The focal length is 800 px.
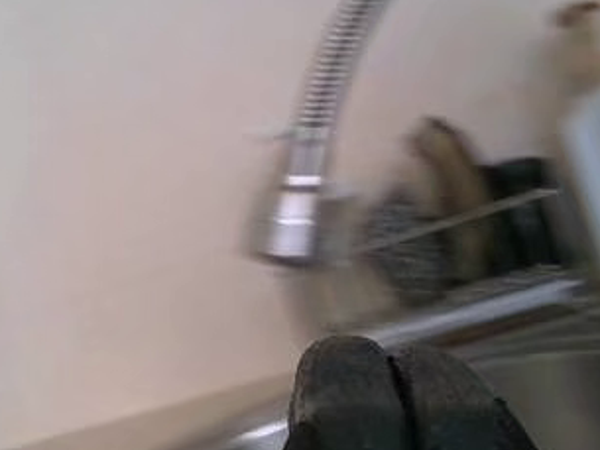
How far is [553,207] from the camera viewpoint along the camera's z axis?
0.52 m

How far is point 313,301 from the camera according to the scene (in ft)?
2.11

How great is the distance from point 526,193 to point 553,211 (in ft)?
0.07

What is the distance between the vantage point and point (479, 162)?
528 millimetres

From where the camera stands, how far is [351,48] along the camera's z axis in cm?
40.8

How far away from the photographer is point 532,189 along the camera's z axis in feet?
1.75

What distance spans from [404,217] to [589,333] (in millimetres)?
147

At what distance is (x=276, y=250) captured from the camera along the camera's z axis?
37.8 centimetres

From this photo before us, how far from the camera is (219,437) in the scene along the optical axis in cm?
54.2

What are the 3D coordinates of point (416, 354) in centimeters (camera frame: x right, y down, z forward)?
(1.3, 1.4, 8.8)

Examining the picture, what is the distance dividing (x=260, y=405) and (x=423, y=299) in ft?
0.47

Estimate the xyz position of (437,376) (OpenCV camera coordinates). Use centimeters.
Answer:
(1.4, 1.6, 8.2)

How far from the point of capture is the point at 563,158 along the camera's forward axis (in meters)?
0.53

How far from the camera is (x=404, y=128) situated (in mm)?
595

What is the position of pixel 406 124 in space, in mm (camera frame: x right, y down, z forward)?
(78, -73, 594)
